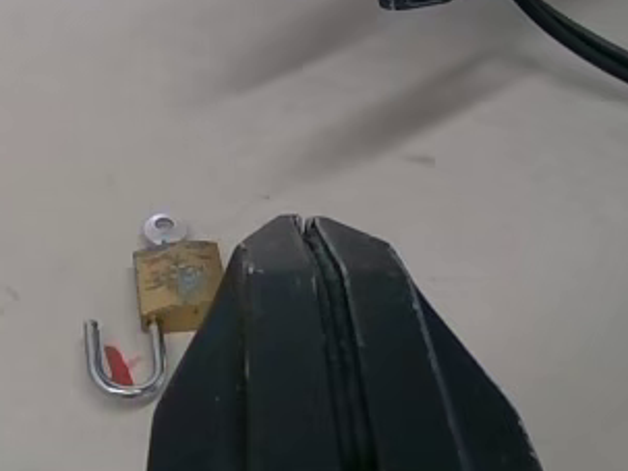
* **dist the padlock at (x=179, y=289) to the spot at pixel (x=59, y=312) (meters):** 0.03
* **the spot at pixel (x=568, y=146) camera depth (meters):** 0.27
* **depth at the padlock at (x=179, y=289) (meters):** 0.20
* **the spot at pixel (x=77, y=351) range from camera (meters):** 0.19
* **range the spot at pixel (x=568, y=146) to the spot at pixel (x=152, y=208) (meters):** 0.14
